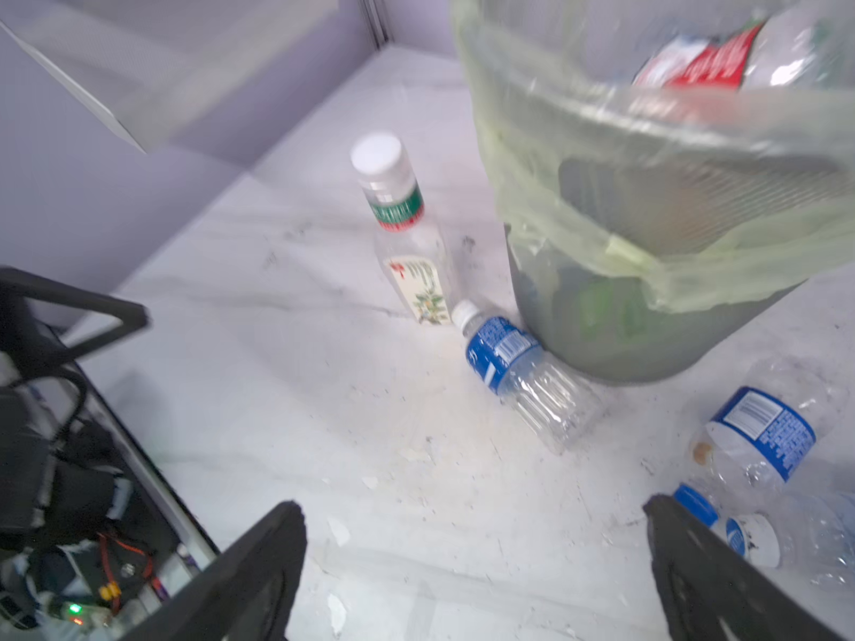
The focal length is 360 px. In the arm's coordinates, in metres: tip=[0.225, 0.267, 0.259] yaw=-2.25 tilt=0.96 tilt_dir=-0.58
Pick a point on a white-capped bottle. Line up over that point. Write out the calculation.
White-capped bottle: at (414, 259)
Where the gripper would land: (507, 513)
Gap right in the picture ~ -0.066 m
Gap up in the picture ~ 0.185 m
Picture right, in the arm's axes = (cos(yaw), sin(yaw)) = (cos(-2.25), sin(-2.25)) = (-0.628, -0.778)
Picture up, in the arm's axes = (-sin(yaw), cos(yaw)) = (0.778, -0.628)
Move = gap right * picture right + gap up * picture up = -0.066 * (-0.628, -0.778) + 0.185 * (0.778, -0.628) = (0.185, -0.065) m
New position = tip + move = (0.225, 0.267) + (0.185, -0.065) = (0.410, 0.202) m
Distance to move = sqrt(0.185**2 + (-0.065)**2) = 0.196 m
Lined up already (within 0.02 m)? 0.196 >= 0.02, so no
